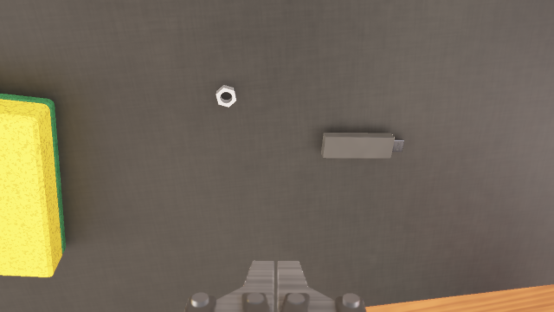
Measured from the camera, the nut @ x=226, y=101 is 24 centimeters away.
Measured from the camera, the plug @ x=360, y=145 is 25 centimeters away.
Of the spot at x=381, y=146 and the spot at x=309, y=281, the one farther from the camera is the spot at x=309, y=281.
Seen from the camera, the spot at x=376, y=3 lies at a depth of 22 centimeters.
